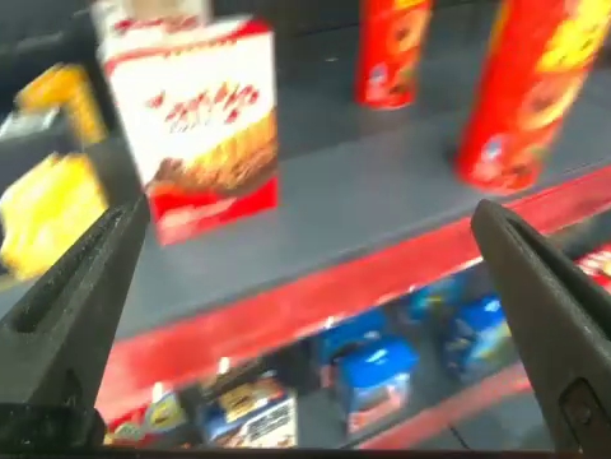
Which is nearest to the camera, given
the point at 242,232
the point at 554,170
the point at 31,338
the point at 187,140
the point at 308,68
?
the point at 31,338

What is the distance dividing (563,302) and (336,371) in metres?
0.523

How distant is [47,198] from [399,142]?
314 mm

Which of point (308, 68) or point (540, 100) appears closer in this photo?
point (540, 100)

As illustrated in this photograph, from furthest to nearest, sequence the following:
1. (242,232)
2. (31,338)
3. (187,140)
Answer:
1. (242,232)
2. (187,140)
3. (31,338)

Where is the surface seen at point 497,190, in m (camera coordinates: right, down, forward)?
(0.163, -0.033, 0.362)

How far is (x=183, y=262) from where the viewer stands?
0.294m

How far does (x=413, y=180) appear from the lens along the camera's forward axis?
0.372 m

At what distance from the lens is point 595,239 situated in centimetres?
75.7

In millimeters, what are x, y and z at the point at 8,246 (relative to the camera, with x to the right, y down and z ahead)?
(-196, 11, 257)

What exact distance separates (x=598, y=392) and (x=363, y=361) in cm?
49.7

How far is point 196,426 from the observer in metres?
0.578

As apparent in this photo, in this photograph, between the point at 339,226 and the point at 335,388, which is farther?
the point at 335,388

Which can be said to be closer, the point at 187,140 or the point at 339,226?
the point at 187,140

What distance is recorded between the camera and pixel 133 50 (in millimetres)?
226

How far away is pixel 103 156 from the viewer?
393mm

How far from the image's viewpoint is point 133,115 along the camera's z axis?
23.5 centimetres

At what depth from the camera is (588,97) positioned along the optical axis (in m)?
0.485

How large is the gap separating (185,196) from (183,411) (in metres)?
0.430

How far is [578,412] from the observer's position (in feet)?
0.260

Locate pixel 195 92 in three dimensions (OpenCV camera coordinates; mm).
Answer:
(-66, -83, 247)

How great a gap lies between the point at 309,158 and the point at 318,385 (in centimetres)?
39.4

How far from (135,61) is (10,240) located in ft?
0.475
